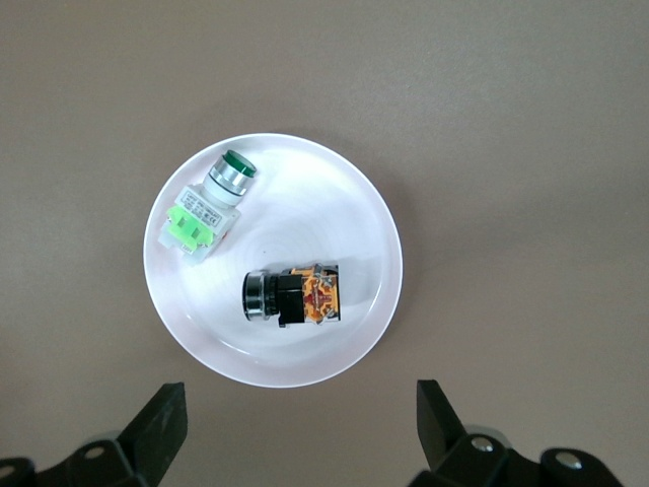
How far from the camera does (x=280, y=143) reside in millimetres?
266

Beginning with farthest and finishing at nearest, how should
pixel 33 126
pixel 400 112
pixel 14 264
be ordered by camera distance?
1. pixel 14 264
2. pixel 33 126
3. pixel 400 112

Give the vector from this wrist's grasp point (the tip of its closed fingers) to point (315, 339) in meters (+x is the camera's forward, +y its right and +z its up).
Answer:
(0.140, 0.002, -0.013)

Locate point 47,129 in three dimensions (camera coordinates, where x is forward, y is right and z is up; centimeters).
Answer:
(28.8, -20.7, 8.6)

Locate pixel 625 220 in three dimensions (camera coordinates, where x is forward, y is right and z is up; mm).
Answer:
(268, 206, 17)

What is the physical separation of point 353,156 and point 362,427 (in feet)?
0.708

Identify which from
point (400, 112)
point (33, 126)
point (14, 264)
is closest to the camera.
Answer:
point (400, 112)

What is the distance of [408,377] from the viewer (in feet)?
1.007

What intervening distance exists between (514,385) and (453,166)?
0.572ft

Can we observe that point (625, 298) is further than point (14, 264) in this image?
No

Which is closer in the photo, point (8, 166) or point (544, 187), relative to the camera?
point (544, 187)

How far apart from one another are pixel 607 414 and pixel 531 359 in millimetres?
75

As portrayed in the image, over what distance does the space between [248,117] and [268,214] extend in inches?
2.75

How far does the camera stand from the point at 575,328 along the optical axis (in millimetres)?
287

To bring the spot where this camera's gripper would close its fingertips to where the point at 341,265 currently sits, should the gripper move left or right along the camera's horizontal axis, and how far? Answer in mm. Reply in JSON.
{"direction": "right", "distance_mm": 21}

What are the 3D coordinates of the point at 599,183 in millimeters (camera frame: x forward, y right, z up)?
(264, 185, 42)

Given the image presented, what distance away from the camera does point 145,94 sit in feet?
0.908

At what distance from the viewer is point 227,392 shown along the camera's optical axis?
1.058 ft

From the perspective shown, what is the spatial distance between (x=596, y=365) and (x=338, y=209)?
22.7 centimetres

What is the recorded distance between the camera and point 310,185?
0.279 meters

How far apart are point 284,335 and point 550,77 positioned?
259mm

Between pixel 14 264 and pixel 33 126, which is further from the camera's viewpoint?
pixel 14 264

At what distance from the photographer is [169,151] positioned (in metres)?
0.285

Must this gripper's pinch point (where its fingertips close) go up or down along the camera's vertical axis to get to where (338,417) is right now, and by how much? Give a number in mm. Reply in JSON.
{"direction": "down", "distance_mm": 81}

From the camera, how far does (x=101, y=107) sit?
281mm

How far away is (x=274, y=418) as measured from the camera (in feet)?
1.063

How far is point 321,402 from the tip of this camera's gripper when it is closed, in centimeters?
16.8
